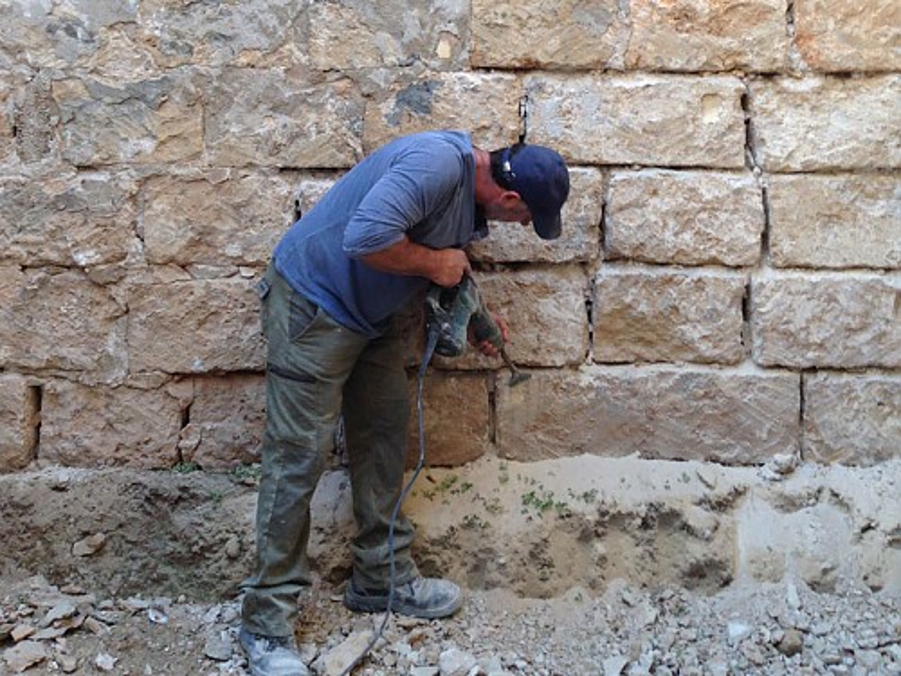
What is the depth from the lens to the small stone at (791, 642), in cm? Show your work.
Opposite edges: (790, 628), (790, 656)
Physical span across the view ≈ 9.0 cm
Span in pixels = 656 − 628 = 28 px
Focal length ≈ 970 px
Depth = focal length × physical span / span in pixels = 970 × 9.0 / 28 = 311.8 cm
